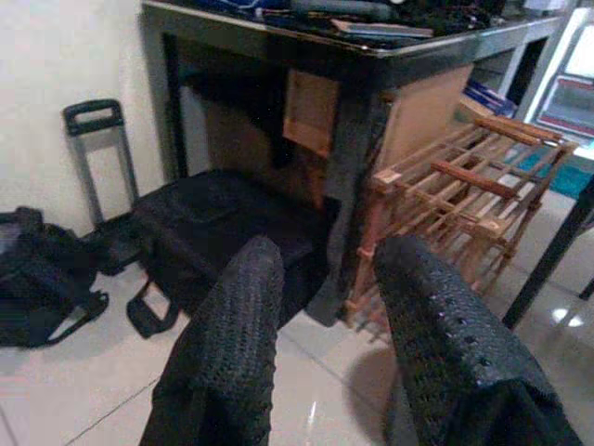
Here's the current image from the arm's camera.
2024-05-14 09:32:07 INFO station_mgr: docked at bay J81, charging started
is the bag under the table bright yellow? No, it's black.
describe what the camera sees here Two dark textured gripper fingers point toward a dark table with black bags beside and under it and a wooden rack to the right, on a shiny tiled floor.
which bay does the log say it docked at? It docked at bay J81.
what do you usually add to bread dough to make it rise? Yeast.
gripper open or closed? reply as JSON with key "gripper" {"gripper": "open"}
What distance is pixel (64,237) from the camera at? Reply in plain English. Roughly 86.9cm.
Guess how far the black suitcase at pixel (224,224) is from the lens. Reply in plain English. Looks like 94.5cm.
